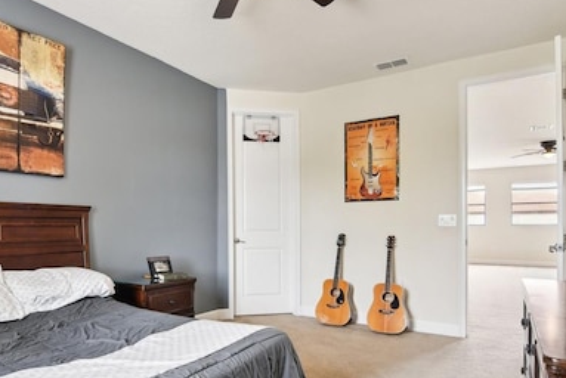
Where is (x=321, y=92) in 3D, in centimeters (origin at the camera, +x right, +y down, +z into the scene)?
(42, -110, 482)

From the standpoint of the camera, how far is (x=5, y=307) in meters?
2.07

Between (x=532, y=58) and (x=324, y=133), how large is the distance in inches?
79.7

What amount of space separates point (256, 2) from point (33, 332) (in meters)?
2.53

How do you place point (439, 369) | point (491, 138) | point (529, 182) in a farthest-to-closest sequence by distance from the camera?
point (529, 182)
point (491, 138)
point (439, 369)

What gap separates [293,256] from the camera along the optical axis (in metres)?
4.77

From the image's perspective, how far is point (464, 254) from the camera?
3916 mm

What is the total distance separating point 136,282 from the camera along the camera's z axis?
10.2ft

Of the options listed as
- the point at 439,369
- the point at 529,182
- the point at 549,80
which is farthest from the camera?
the point at 529,182

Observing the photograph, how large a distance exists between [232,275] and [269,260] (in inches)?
19.3

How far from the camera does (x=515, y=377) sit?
9.48 feet

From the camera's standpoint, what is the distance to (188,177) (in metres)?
4.24

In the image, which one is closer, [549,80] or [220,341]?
[220,341]

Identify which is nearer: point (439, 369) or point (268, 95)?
point (439, 369)

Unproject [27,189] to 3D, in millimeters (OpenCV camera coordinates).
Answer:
(-1844, 9, 2780)

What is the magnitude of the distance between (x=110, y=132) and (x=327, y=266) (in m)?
2.71

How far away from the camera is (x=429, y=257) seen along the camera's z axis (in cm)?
409

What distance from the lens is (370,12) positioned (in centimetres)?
316

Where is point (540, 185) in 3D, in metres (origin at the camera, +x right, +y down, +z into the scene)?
(6.12, -0.04, 10.20)

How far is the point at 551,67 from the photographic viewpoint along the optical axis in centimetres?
371

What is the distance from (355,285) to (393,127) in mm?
1735

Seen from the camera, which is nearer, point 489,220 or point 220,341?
point 220,341

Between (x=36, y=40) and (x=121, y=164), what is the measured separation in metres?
1.12
